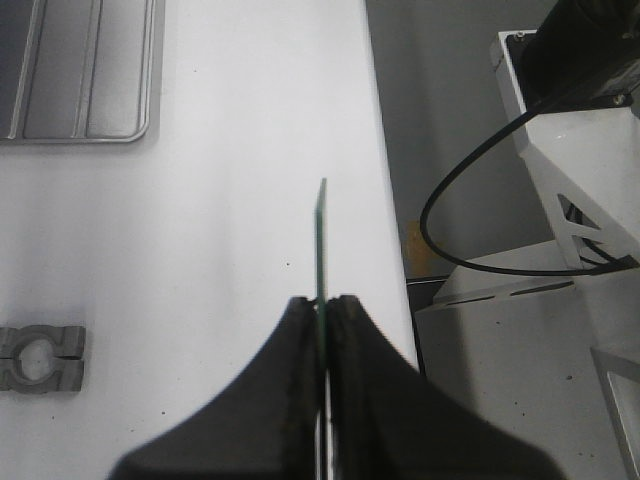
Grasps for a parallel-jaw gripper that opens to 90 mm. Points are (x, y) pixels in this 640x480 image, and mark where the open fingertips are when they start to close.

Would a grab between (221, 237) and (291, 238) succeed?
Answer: No

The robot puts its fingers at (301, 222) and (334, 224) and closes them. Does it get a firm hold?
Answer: Yes

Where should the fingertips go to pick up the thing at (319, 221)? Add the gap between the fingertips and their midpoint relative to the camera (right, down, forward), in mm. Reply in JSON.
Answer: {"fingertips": [[299, 226], [337, 230]], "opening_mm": 27, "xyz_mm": [-2, 7, 351]}

